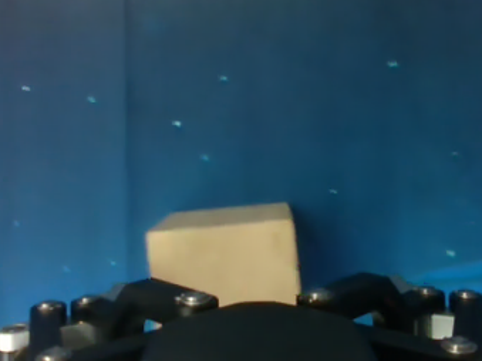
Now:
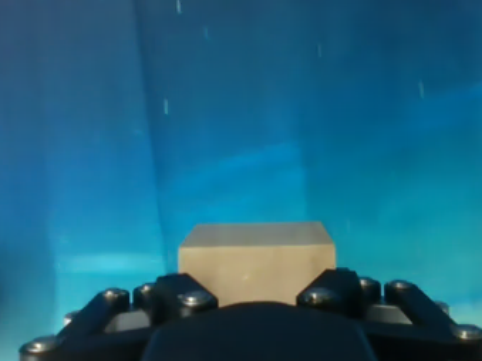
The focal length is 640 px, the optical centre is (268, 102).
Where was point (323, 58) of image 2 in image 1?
[334, 192]
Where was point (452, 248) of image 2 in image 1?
out of view
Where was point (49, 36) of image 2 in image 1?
[28, 137]
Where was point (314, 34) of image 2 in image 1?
[327, 163]
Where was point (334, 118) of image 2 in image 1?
[341, 263]
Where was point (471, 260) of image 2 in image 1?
out of view
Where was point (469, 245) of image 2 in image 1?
out of view
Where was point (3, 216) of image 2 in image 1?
out of view
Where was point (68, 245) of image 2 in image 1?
out of view
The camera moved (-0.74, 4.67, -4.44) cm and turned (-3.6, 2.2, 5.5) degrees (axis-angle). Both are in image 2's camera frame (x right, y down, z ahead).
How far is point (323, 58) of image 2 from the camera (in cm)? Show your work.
In image 1: (334, 192)
Lens distortion: small
Corrected for the turn = (334, 192) rotated by (3.6, -2.2, -5.5) degrees = (315, 146)
Disparity in y = 146 - 58 = 88 px
Pixels from centre = 146 - 102 = 44 px
Depth = (focal length · move down - pixels from centre · move ahead) / disparity = (640 · 4.67 - 44 · (-4.44)) / 88 = (2988.8 - (-195.36)) / 88 = 3184.16 / 88 = 36.2 cm
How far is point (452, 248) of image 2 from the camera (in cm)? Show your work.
In image 1: out of view, so can't triangulate
Depth by eye ≈ 37.1 cm
